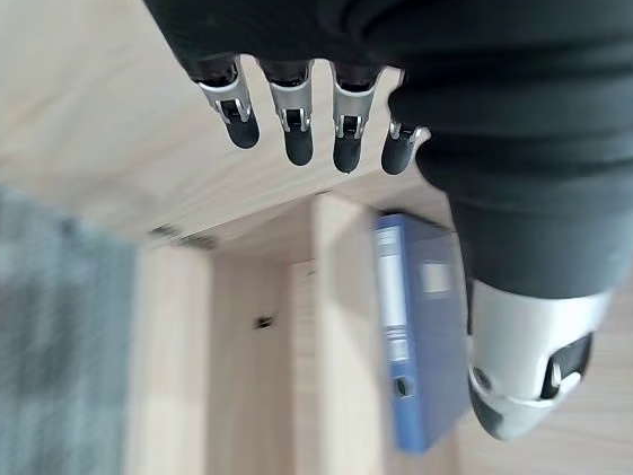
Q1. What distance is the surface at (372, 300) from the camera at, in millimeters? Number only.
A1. 420

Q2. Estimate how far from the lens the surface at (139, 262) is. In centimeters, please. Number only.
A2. 62.0

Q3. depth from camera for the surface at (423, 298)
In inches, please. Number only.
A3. 17.8

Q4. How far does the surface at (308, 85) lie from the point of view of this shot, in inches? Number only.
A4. 5.4

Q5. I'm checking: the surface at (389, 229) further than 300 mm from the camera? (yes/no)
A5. Yes

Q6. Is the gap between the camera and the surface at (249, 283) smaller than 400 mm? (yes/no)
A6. No

